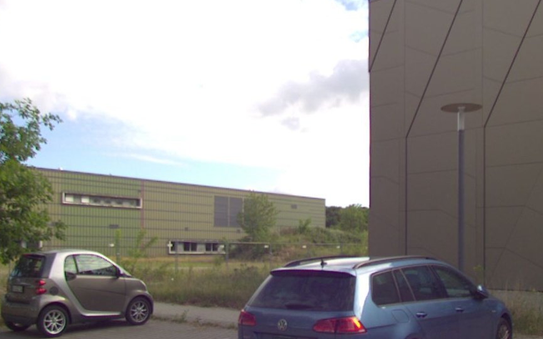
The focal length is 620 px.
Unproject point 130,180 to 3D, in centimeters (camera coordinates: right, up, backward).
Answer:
(-1763, -137, -7843)

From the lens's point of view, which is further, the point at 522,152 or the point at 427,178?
the point at 427,178

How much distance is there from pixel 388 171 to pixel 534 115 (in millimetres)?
5046

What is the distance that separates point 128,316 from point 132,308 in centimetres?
18

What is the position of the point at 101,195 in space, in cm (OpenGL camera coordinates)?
(-2039, -312, -7523)

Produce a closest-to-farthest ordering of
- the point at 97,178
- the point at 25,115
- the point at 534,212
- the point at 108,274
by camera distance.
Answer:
the point at 108,274, the point at 25,115, the point at 534,212, the point at 97,178

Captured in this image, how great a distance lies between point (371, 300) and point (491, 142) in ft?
48.0

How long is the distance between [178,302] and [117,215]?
6240 cm

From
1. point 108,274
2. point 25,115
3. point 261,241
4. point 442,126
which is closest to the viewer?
point 108,274

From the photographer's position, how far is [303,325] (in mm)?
5673

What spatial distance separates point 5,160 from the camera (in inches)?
586

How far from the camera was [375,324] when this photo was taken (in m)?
5.66

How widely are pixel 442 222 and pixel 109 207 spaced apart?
6127cm

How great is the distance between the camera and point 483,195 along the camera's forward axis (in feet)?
62.2

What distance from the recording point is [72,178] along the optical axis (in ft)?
238

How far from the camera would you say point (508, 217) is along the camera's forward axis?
1837 centimetres

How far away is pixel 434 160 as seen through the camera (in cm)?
2028

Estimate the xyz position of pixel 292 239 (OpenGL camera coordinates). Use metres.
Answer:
(2.51, -8.21, -74.66)

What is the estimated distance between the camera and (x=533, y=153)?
18105 millimetres

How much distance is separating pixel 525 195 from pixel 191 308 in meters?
10.2

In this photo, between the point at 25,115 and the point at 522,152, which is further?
the point at 522,152

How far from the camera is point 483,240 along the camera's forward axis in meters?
18.8

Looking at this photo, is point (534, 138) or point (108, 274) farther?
point (534, 138)
